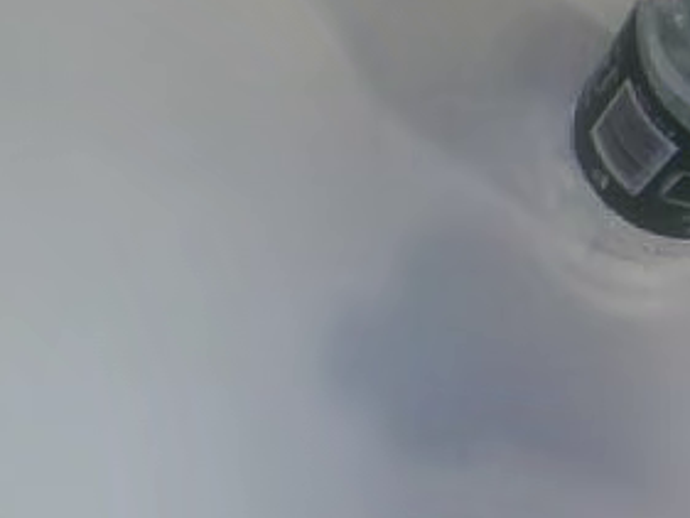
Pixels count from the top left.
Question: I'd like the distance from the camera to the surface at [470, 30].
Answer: 0.379 meters

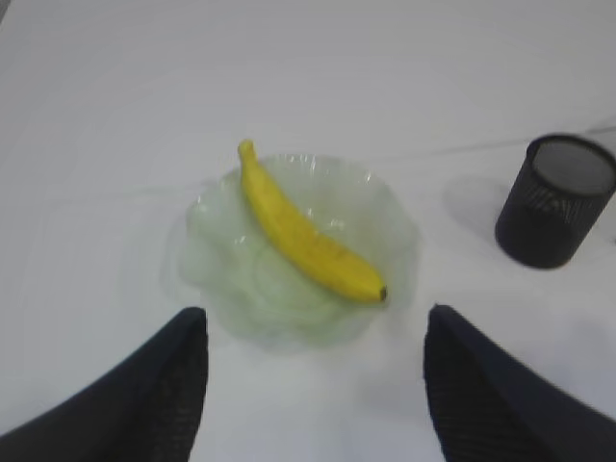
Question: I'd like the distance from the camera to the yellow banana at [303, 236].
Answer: 0.461 meters

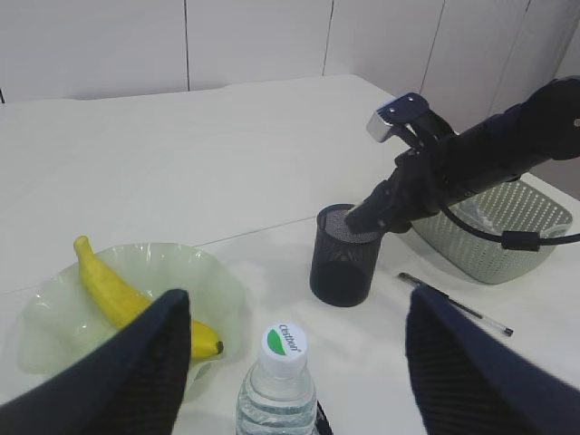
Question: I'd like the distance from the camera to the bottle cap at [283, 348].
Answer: 0.287 meters

